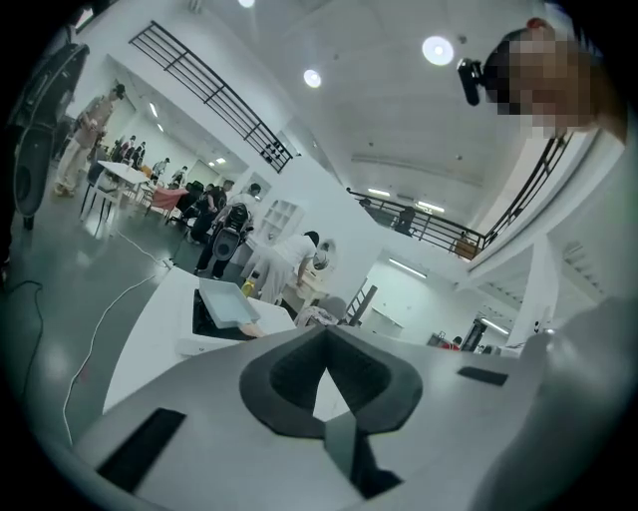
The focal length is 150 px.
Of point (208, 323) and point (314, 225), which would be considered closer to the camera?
point (208, 323)

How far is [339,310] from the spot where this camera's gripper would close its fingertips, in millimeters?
2207

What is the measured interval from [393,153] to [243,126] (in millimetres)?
5436

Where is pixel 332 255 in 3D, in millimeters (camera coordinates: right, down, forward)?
(187, 31, 2652)

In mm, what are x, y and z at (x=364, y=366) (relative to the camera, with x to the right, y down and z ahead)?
(23, 61, 69)

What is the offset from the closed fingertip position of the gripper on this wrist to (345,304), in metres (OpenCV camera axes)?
(0.352, 0.725, 2.120)

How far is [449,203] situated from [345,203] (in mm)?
5782

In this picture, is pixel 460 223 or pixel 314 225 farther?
pixel 460 223

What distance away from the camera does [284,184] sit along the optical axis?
4091 mm

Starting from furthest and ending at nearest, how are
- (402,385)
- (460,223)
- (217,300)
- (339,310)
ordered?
(460,223) → (339,310) → (217,300) → (402,385)

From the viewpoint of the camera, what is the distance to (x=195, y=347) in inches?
11.08

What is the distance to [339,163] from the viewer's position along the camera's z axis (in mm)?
6402

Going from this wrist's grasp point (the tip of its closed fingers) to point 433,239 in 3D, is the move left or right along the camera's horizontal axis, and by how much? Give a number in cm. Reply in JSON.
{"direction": "right", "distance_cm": 311.8}

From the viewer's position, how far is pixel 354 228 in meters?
2.667

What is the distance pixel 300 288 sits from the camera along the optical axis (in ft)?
7.357

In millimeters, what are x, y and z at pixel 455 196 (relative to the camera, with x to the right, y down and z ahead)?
(5496, -2403, 4798)

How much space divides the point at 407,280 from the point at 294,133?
7113 millimetres

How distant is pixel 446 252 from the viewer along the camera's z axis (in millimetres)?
3108

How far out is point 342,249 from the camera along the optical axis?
2623mm

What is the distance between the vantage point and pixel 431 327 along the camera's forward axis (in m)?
3.521

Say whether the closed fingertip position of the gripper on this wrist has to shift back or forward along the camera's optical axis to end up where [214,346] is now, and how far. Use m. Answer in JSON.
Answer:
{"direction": "forward", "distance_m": 0.202}

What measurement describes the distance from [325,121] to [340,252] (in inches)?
216.85

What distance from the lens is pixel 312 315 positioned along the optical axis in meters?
1.909

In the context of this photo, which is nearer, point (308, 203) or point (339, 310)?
point (339, 310)

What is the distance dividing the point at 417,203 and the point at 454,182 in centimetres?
207.8

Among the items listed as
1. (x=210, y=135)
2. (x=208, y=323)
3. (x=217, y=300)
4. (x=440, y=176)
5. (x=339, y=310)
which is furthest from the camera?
(x=440, y=176)

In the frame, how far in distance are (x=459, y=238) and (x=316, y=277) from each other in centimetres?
397.3
